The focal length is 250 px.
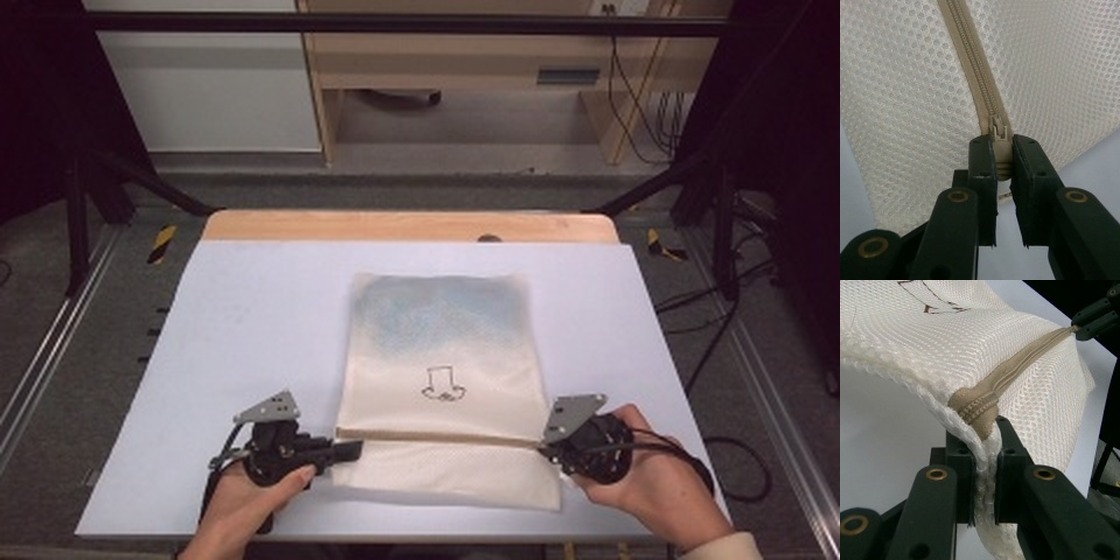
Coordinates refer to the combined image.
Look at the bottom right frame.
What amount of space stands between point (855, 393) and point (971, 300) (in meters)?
0.194

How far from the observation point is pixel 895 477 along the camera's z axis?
0.121 m

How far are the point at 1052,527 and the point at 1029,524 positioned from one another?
17 millimetres

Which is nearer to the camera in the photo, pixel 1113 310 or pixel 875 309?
pixel 875 309

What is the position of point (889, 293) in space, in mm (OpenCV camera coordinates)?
(-70, -98, 189)

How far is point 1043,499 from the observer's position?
6.1 centimetres

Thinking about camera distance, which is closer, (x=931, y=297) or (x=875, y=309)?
(x=875, y=309)

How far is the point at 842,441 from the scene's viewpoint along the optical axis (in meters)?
0.115

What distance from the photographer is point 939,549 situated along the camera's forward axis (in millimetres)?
46

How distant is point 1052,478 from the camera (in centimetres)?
7.0

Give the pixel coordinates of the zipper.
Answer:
[980, 405]

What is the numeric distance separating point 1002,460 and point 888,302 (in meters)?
0.163

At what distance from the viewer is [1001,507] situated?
7.9cm

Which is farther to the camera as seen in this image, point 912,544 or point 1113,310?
point 1113,310

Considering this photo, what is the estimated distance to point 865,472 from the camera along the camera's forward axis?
0.114m

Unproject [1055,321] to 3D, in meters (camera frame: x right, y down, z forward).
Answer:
(0.121, -0.162, 0.431)

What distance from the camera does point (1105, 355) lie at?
45.5cm

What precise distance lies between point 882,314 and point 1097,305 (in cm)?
22.6
